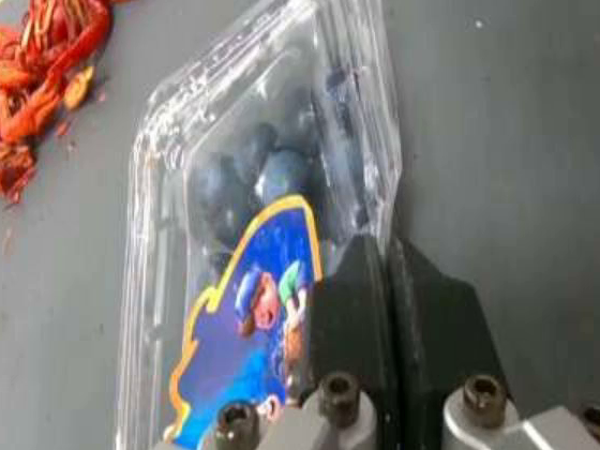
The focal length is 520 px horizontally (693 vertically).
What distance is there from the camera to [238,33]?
24.9cm

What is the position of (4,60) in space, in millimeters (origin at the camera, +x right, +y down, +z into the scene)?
(-217, -91, 405)

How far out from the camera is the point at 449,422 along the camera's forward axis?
0.279ft

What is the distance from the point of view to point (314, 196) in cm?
16.5

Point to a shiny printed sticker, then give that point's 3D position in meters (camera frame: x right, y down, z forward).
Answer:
(245,333), at (-0.016, 0.025, 0.158)

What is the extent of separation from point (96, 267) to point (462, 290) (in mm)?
220

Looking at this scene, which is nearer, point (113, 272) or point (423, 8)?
point (423, 8)

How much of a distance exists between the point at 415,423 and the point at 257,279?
3.03 inches

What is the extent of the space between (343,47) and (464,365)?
0.11 meters

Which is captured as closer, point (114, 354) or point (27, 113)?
point (114, 354)

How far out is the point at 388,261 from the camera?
0.13m

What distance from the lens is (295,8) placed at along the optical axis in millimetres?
215

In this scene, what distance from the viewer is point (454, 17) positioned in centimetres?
17.4

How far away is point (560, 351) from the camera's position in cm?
12.2

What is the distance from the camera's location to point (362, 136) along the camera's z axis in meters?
0.17

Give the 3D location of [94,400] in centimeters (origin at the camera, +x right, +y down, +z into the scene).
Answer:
(-9.4, 6.1, 24.7)

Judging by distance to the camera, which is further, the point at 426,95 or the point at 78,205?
the point at 78,205
